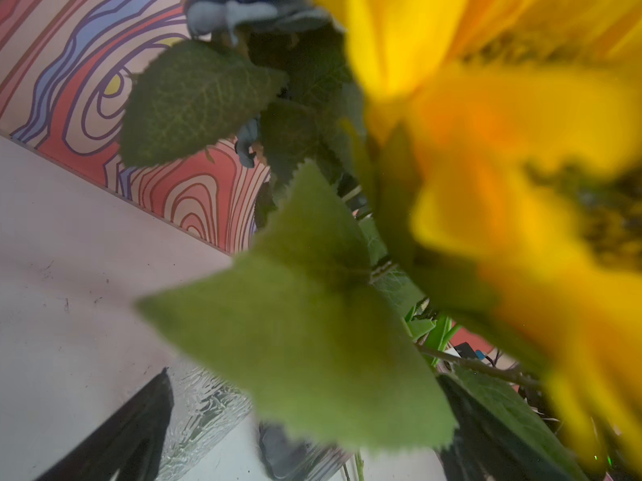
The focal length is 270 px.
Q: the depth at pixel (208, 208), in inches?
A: 20.2
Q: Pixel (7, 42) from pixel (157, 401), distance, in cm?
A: 48.8
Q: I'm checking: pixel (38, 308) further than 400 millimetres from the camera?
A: No.
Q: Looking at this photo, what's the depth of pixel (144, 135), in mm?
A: 62
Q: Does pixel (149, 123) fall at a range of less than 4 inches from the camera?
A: Yes.
